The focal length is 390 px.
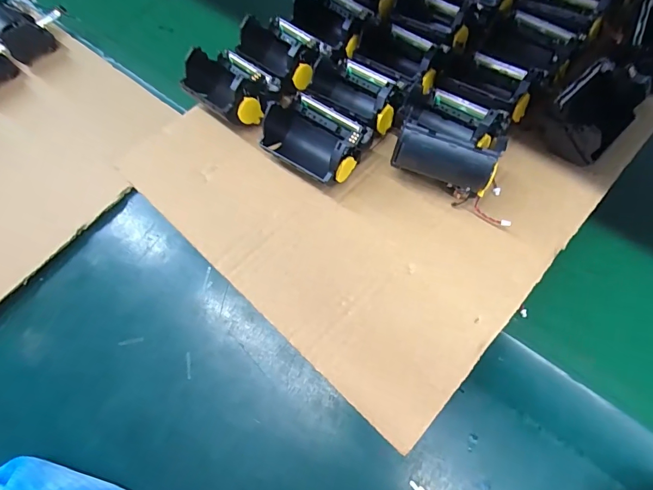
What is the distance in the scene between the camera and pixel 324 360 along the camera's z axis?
239mm

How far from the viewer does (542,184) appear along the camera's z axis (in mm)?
296

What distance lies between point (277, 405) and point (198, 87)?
0.258 meters

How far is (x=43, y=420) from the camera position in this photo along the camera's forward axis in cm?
29.4

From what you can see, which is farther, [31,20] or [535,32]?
[31,20]

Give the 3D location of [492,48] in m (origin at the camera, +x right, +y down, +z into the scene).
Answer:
(0.140, -0.165, 0.328)

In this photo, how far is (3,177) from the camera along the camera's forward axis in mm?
397

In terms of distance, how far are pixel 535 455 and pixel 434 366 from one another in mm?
103

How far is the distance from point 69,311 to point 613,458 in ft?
1.350

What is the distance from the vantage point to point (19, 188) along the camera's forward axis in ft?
1.380

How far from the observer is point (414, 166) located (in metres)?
0.260

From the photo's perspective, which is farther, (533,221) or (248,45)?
(248,45)

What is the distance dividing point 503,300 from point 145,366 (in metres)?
0.264

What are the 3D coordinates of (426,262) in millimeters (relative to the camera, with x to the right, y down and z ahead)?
(69, 12, 269)

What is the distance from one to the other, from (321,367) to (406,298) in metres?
0.071

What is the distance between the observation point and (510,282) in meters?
0.262

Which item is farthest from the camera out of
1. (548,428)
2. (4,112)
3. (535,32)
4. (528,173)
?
(4,112)

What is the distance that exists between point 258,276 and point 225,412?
10.6 cm

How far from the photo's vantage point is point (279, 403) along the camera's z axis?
0.927 ft

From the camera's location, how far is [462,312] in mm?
255

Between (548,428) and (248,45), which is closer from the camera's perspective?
(548,428)

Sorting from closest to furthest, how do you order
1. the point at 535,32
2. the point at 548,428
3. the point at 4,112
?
the point at 548,428 → the point at 535,32 → the point at 4,112

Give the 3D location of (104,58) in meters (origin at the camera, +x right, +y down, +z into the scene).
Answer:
(-0.233, -0.195, 0.410)
